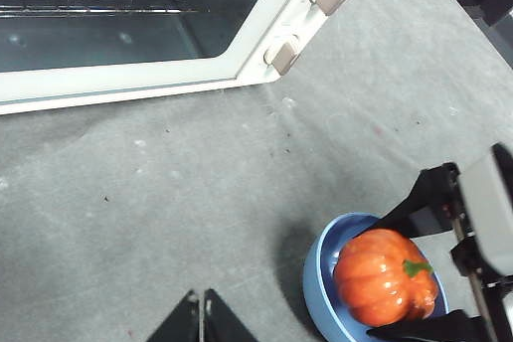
Quick one: is the pumpkin @ column 383, row 276 under 0.1 m wide? Reply YES or NO.
Answer: YES
How distant is the bowl @ column 325, row 303 from the pumpkin @ column 383, row 276 (m)? Answer in a sentence.
Answer: The segment joining the pumpkin @ column 383, row 276 and the bowl @ column 325, row 303 has a length of 0.05 m.
Along the viewing direction, how far away is the bowl @ column 325, row 303 (m)? Answer in a sentence.
Answer: The scene depth at the bowl @ column 325, row 303 is 0.35 m.
How far does the pumpkin @ column 383, row 276 lie from the point of view of this shot (m)? Answer in a sentence.
Answer: Measured from the camera, the pumpkin @ column 383, row 276 is 0.35 m away.
